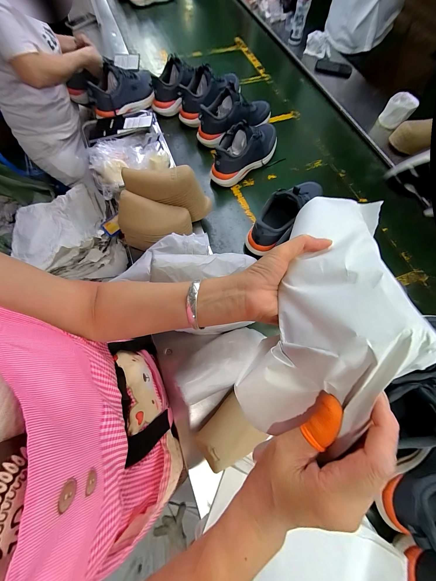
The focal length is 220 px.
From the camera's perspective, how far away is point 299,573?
422 mm

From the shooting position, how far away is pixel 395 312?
0.16m

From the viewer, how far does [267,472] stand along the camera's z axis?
178 mm

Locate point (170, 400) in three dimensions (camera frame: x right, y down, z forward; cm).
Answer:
(-11.7, 27.3, 53.9)

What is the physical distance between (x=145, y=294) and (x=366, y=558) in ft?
2.02

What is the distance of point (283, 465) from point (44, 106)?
129.3cm

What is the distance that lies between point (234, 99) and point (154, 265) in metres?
0.78

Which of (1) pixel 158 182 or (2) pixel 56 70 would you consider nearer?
(1) pixel 158 182

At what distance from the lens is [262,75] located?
105.8cm

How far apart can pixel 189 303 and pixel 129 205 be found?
44.4 cm

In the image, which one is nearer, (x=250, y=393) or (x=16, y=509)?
(x=16, y=509)

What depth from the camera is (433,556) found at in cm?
39.2

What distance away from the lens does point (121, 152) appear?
0.74 m

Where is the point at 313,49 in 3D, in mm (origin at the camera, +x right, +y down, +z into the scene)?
(486, -1229, 1108)

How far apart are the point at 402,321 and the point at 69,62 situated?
1.27 metres

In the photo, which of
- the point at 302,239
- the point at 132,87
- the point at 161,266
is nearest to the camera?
the point at 302,239

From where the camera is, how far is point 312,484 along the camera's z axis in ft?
0.49

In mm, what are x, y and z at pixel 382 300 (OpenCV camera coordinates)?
(126, 7, 167)

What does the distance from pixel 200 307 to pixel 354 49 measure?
171.3 cm

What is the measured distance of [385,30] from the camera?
1.07 m

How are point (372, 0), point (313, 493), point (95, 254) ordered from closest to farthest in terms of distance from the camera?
point (313, 493)
point (95, 254)
point (372, 0)

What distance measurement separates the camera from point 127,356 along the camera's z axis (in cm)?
40.0
